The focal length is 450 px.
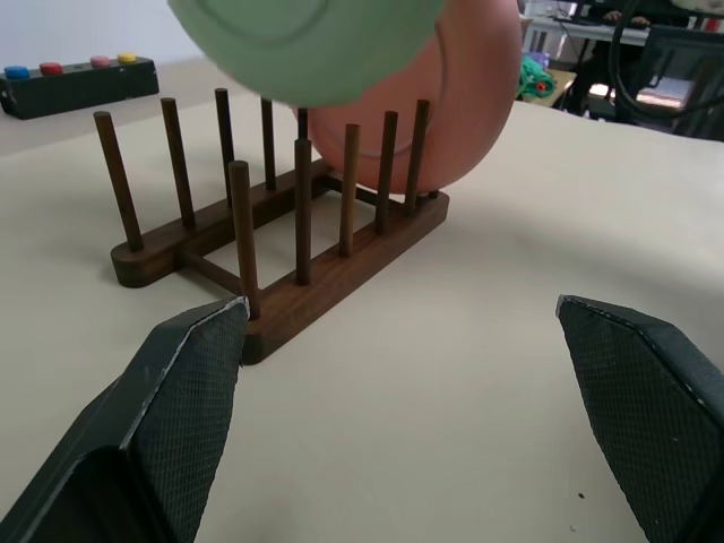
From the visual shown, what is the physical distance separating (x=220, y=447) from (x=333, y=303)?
0.578 ft

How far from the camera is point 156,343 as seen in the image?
0.071m

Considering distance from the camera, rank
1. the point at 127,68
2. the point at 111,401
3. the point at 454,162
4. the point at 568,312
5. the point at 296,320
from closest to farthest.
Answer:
the point at 111,401, the point at 568,312, the point at 296,320, the point at 454,162, the point at 127,68

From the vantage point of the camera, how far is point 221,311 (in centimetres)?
8.8

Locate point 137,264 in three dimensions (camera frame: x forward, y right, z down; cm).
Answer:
(25.0, -12.7, -0.4)

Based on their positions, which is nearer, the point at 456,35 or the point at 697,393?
the point at 697,393

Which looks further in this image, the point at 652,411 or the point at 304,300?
the point at 304,300

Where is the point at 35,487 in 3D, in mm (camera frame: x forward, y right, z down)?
(53, -40, 26)

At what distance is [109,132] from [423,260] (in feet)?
0.657

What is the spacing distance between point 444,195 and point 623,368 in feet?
0.923

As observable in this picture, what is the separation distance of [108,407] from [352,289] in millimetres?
214

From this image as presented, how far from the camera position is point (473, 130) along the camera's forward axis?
11.37 inches

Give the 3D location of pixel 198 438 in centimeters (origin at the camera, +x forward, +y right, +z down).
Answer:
(7.2, -2.7, 2.7)

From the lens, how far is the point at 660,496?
0.067 metres

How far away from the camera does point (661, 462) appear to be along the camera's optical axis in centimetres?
6.7

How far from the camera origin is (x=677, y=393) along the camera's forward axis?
64 mm

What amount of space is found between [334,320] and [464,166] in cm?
14.5

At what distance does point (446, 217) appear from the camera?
355 millimetres

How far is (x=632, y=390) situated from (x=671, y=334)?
0.45 inches

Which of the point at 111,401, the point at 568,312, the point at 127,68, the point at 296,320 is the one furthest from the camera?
the point at 127,68

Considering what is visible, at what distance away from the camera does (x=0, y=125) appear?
18.00 inches

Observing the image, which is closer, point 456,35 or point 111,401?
point 111,401

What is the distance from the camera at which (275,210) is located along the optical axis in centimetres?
33.1
